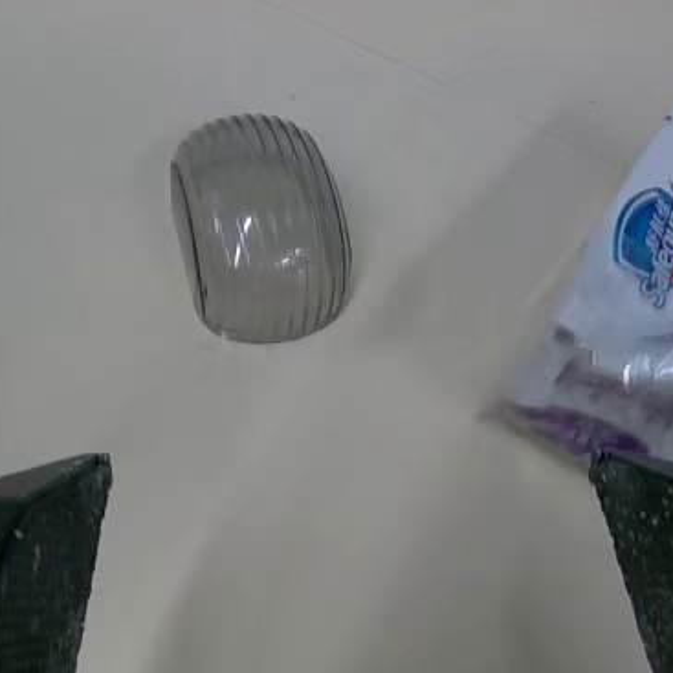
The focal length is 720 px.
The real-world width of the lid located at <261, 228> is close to 47 millimeters.
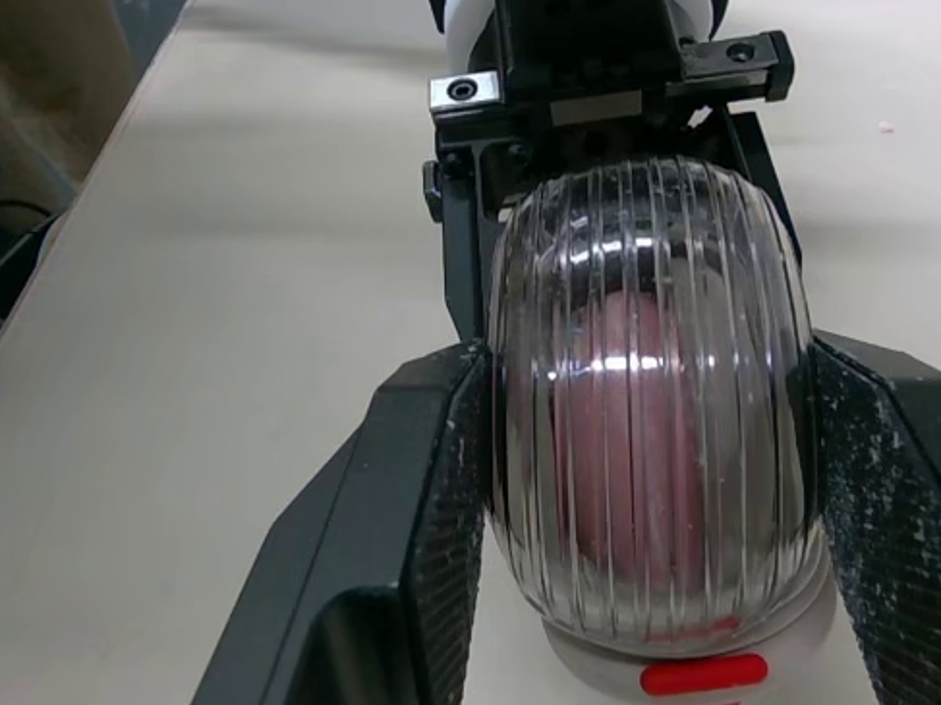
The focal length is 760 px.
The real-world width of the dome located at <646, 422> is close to 41 millimeters.
